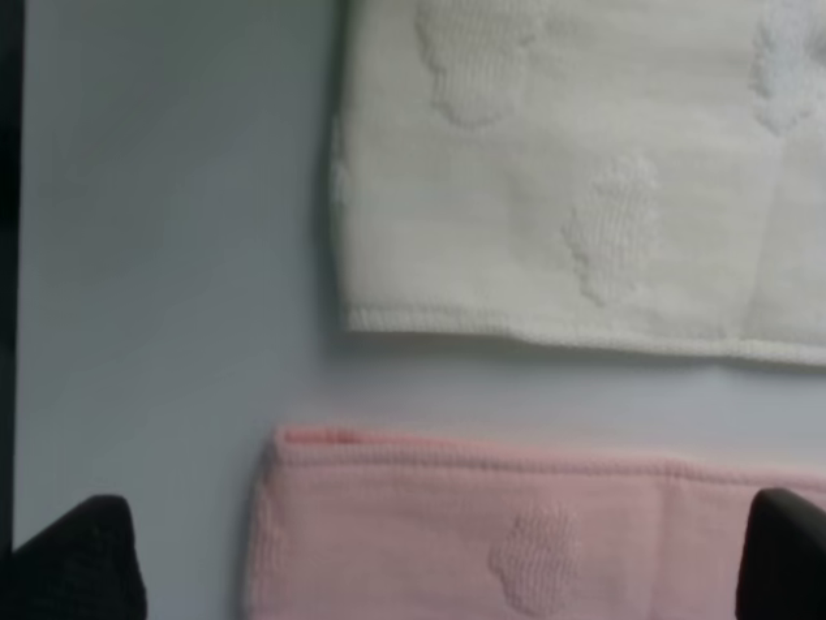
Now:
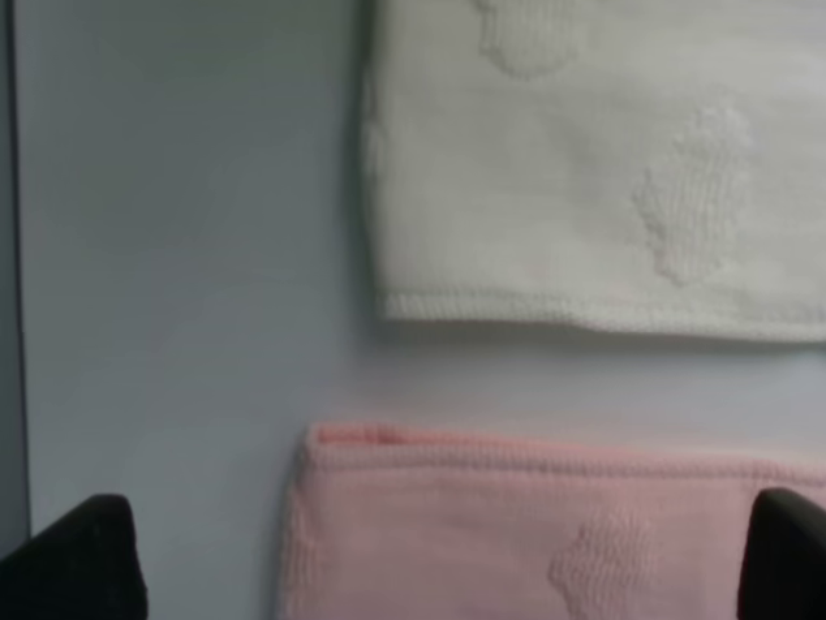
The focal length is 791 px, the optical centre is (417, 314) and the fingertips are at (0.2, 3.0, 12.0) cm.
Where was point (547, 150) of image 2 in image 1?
[489, 189]
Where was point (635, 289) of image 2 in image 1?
[563, 308]
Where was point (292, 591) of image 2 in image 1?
[258, 578]
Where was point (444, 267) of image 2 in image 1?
[401, 286]
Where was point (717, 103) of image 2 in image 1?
[629, 153]
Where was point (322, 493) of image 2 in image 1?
[288, 486]
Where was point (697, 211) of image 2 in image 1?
[615, 243]
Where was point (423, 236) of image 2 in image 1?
[383, 259]
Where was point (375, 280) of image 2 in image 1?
[340, 297]
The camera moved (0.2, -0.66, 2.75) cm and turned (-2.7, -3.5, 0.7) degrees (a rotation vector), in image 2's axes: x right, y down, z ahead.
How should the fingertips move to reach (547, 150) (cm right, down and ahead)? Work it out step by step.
Match in image 1: (489, 189)
Lens distortion: small
Without the rotation = (489, 189) rotated by (2.7, 3.5, -0.7) degrees = (537, 148)
Parallax in x = 537 − 547 = -10 px
Pixels from centre = 537 − 417 = 120 px
Depth = (focal length × move right − pixels from centre × move ahead) / parallax = (791 × 0.2 − 120 × 2.75) / (-10) = (158.2 − 330) / (-10) = -171.8 / (-10) = 17.2 cm
Right of the camera = (x − centre x) × depth / focal length = (547 − 417) × 17.2 / 791 = 2.8 cm
Down from the camera = (y − centre y) × depth / focal length = (150 − 314) × 17.2 / 791 = -3.6 cm
Offset = (right, down, depth) − fingertips = (2.8, -3.6, 17.2) − (0.2, 3.0, 12.0) = (2.6, -6.6, 5.2) cm
Between the fingers? no
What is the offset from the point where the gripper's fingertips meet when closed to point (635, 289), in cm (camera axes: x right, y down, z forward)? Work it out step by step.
Match in image 1: (563, 308)
Lens distortion: small
Without the rotation = (563, 308) rotated by (2.7, 3.5, -0.7) degrees = (614, 268)
Parallax in x = 614 − 635 = -21 px
Pixels from centre = 614 − 417 = 197 px
Depth = (focal length × move right − pixels from centre × move ahead) / parallax = (791 × 0.2 − 197 × 2.75) / (-21) = (158.2 − 541.75) / (-21) = -383.55 / (-21) = 18.3 cm
Right of the camera = (x − centre x) × depth / focal length = (635 − 417) × 18.3 / 791 = 5.0 cm
Down from the camera = (y − centre y) × depth / focal length = (289 − 314) × 18.3 / 791 = -0.6 cm
Offset = (right, down, depth) − fingertips = (5.0, -0.6, 18.3) − (0.2, 3.0, 12.0) = (4.8, -3.6, 6.3) cm
Between the fingers? no
